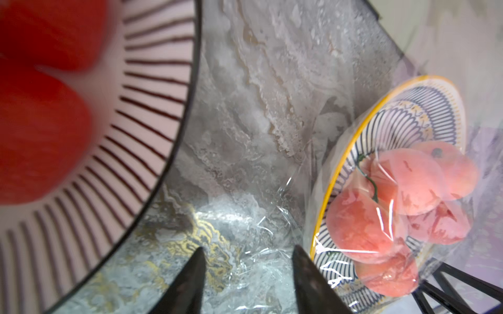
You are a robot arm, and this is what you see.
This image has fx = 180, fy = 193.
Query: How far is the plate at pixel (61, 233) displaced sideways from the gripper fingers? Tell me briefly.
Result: My estimate is 63 millimetres to the left.
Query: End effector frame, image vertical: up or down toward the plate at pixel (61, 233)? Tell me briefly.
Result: Move up in the image.
